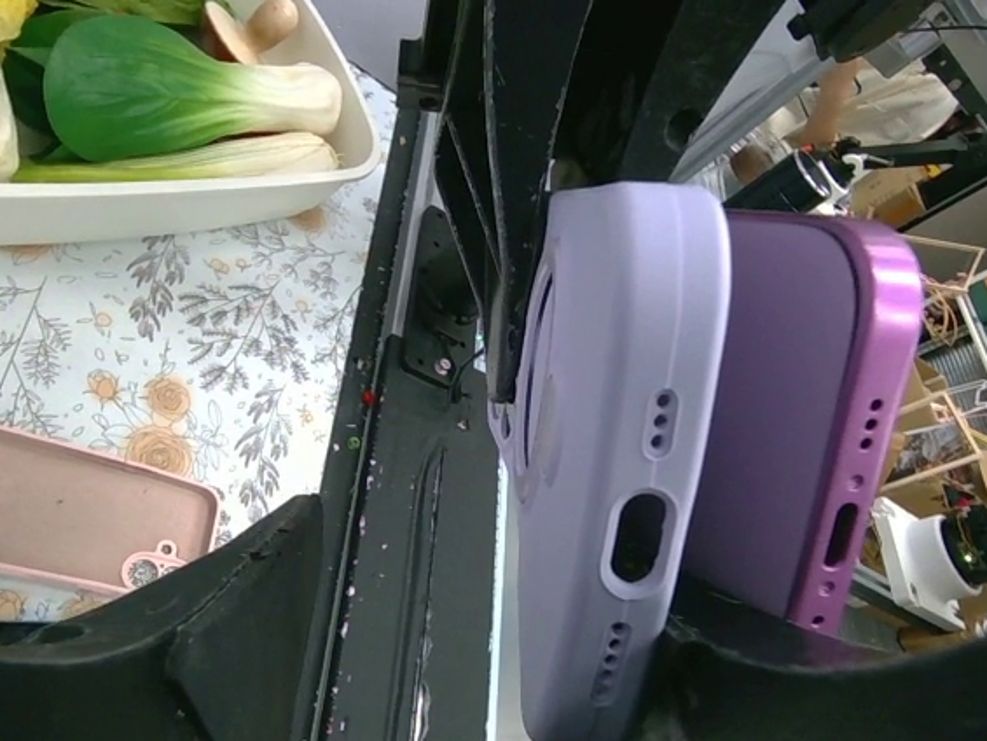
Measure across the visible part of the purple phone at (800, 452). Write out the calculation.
Real size ≈ 4.7 cm
Opposite edges: (780, 617), (831, 216)
Size in the image = √((831 − 780)² + (617 − 216)²) = 404 px
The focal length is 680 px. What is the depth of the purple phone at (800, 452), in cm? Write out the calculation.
Depth = focal length × real size / size in the image = 680 × 4.7 / 404 = 7.9 cm
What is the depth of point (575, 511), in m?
0.08
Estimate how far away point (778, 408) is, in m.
0.08
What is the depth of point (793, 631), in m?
0.08
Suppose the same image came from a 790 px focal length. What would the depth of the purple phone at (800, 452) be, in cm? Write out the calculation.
Depth = focal length × real size / size in the image = 790 × 4.7 / 404 = 9.2 cm
